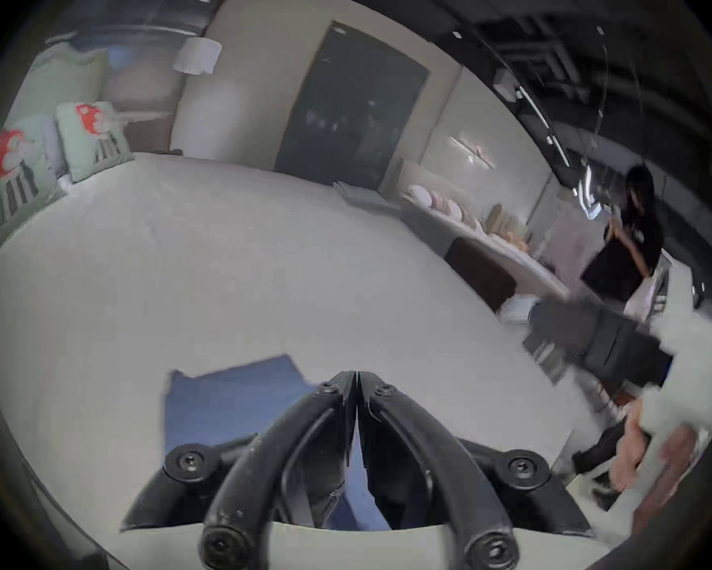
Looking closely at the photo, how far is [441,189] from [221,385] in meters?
3.466

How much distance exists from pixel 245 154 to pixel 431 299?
267.4cm

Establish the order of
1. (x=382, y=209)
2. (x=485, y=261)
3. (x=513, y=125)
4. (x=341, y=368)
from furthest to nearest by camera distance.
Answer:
(x=513, y=125), (x=485, y=261), (x=382, y=209), (x=341, y=368)

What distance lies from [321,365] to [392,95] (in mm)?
3184

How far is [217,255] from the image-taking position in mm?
363

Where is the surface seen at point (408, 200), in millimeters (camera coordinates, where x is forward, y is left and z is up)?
(2594, -640, 1033)

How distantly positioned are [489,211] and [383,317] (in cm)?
450.5

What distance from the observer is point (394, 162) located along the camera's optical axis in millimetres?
2775

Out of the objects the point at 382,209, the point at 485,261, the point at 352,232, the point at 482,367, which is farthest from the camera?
the point at 485,261

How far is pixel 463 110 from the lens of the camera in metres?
2.451

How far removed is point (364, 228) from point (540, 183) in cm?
560.5

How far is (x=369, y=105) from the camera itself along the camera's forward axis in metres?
2.208

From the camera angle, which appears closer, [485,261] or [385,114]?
[485,261]

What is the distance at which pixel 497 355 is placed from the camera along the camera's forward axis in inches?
17.73

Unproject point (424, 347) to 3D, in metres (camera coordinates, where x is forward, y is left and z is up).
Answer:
(0.384, -0.123, -0.112)

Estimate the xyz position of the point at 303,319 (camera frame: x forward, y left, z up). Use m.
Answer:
(0.331, 0.079, -0.051)

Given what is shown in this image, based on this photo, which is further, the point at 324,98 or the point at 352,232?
the point at 324,98

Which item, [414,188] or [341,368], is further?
[414,188]

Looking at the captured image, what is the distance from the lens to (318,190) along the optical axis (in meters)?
1.044

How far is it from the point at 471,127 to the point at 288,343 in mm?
3944

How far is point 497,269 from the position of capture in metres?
1.458

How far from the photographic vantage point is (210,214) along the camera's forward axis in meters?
0.469

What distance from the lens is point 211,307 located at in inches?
10.70
